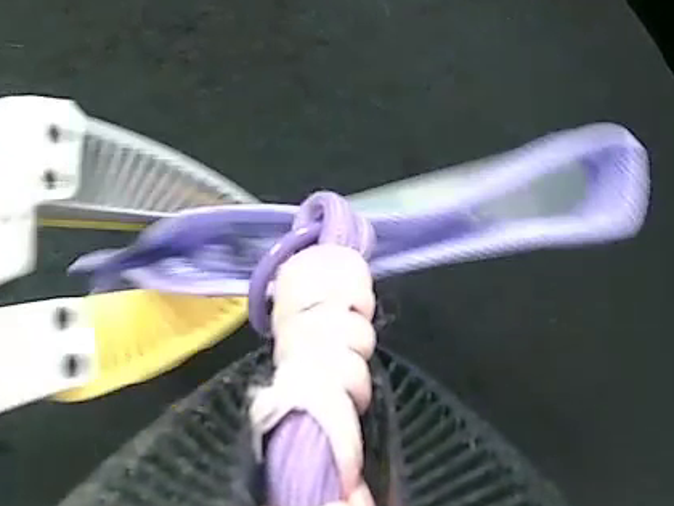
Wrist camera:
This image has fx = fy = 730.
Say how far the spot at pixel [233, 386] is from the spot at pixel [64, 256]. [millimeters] around 228 millimeters
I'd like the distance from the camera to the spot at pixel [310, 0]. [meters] around 0.424 meters
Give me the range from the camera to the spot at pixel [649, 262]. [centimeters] around 43.6 centimeters
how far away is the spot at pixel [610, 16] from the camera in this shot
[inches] around 19.0 inches
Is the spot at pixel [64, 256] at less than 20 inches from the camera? yes
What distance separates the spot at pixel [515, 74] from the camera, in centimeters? around 44.9 centimeters
